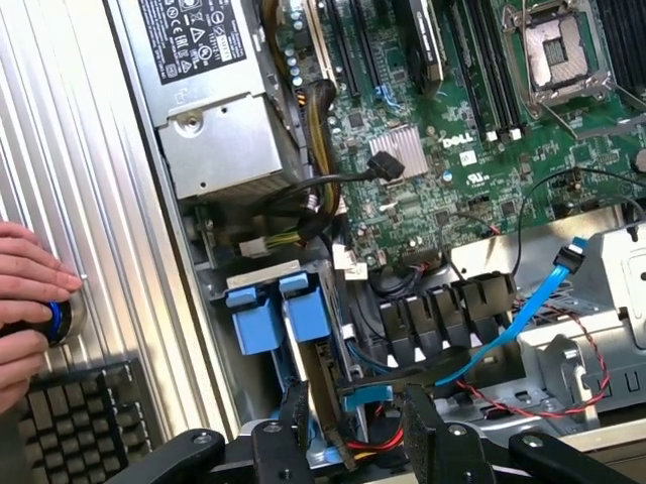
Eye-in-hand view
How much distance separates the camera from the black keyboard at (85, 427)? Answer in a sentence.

I'd estimate 38.0cm.

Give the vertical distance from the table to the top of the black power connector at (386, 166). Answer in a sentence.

It reaches 9.2cm.

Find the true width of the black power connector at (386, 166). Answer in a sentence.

I'd put it at 2.4cm.

